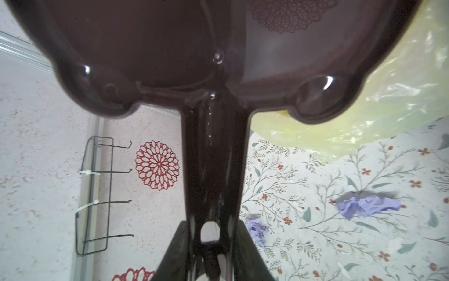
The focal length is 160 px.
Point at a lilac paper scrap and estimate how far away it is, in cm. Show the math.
Position in the image: (371, 205)
Opposite edges: (367, 196), (370, 215)
Span in pixels = sqrt((370 - 367)^2 + (215 - 196)^2) = 19 px
True span ≈ 3.6 cm
Distance = focal length * true span / span in pixels = 160 * 3.6 / 19 = 30.3 cm
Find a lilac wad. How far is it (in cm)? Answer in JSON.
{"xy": [258, 231], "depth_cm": 43.2}
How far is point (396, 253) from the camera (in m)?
0.28
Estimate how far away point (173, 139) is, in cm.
65.2
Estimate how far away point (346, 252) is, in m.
0.32
